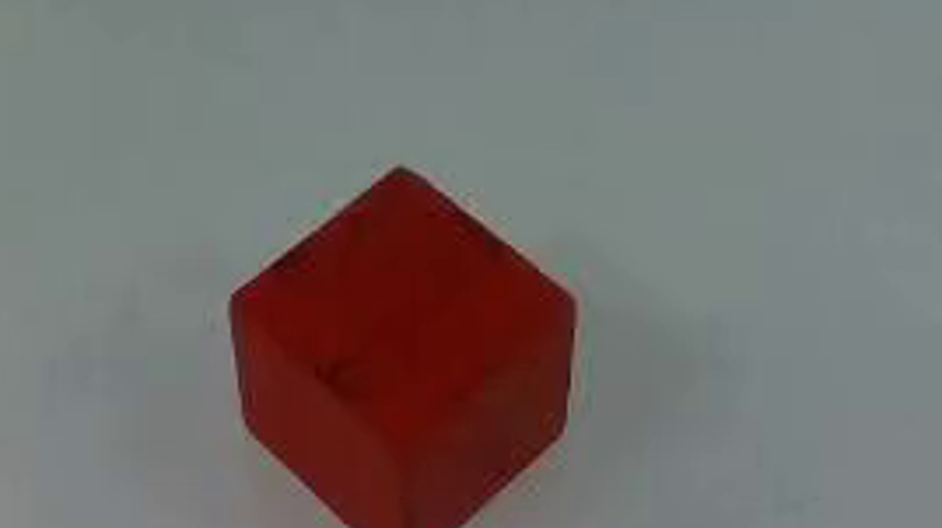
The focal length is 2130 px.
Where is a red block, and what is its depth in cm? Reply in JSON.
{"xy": [404, 365], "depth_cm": 39.9}
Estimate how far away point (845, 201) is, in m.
0.48
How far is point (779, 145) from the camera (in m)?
0.49
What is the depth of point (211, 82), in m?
0.51
